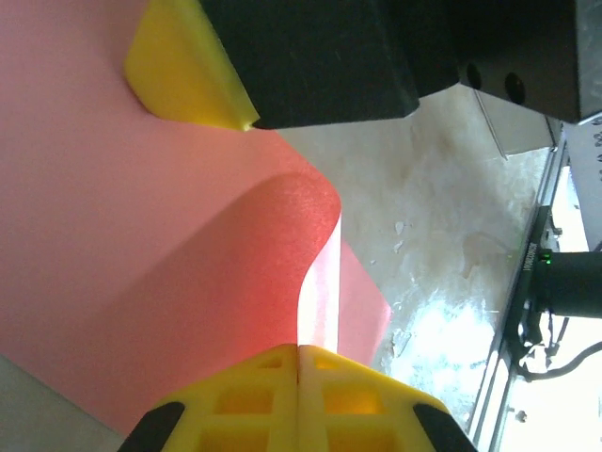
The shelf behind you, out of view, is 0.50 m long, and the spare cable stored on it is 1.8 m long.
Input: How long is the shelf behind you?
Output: 0.50 m
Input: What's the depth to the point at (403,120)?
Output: About 8.1 in
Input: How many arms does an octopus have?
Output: An octopus has eight arms.
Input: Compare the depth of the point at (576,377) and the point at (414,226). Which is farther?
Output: The point at (576,377)
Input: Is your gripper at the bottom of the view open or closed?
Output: Closed
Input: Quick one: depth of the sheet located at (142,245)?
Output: About 3.9 in
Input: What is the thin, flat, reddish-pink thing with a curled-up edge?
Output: A red sheet, like paper
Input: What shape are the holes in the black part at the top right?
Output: The holes are round.
